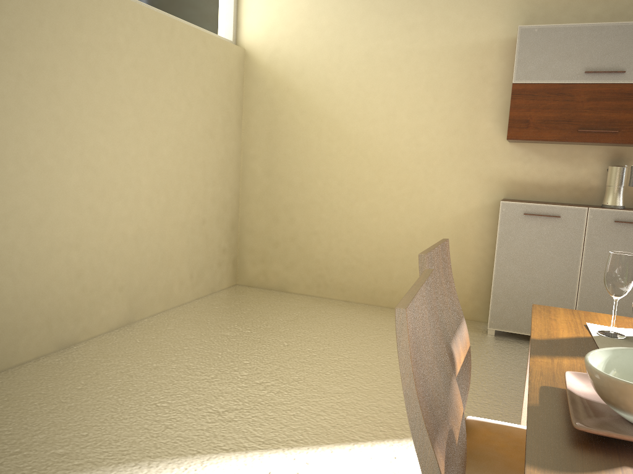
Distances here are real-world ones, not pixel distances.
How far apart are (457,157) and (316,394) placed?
2388 millimetres

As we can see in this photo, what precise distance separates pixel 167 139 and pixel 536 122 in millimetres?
2670

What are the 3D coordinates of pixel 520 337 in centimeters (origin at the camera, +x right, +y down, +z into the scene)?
(153, 76, 413)

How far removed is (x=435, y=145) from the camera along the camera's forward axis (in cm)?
445

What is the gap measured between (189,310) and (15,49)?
7.32ft

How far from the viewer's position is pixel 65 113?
3.20 metres

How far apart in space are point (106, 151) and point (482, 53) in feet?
9.41

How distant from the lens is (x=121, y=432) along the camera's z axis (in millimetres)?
2406

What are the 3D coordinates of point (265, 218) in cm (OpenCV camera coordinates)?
(-47, -18, 510)

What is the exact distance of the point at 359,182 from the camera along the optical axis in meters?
4.73

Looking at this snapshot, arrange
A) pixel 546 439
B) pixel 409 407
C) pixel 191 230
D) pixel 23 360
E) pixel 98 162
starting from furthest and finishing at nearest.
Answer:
1. pixel 191 230
2. pixel 98 162
3. pixel 23 360
4. pixel 546 439
5. pixel 409 407

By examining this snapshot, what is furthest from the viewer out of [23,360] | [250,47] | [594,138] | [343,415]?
[250,47]

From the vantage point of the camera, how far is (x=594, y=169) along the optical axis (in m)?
4.04

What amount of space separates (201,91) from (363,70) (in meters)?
1.35

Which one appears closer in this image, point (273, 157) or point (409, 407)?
point (409, 407)

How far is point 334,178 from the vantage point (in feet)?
15.8

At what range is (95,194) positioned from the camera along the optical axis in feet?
11.4

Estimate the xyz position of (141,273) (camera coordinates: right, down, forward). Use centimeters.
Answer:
(-127, 27, 397)

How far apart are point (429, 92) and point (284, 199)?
5.18 feet

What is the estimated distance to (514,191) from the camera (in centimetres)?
427

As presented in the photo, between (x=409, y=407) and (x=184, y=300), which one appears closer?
(x=409, y=407)

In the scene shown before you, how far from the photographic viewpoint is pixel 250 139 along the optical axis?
5.07 m

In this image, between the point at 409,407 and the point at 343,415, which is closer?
the point at 409,407
